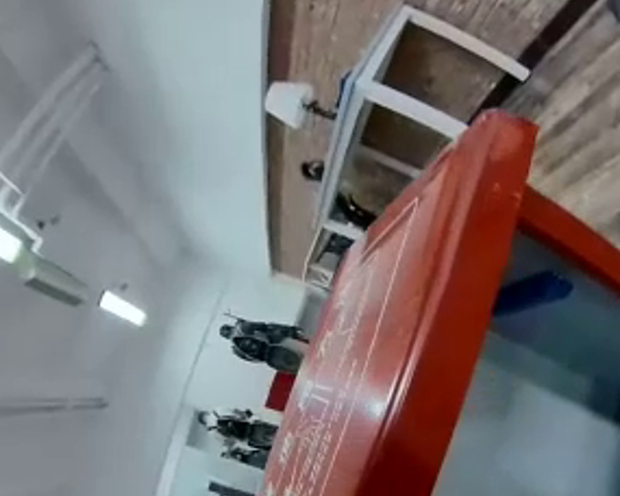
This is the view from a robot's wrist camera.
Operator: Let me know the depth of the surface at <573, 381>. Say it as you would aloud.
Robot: Twenty-eight centimetres.
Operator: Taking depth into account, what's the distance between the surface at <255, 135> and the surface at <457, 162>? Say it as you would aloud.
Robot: Two hundred ninety-six centimetres.
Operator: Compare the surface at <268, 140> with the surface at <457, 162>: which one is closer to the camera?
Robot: The surface at <457, 162>.
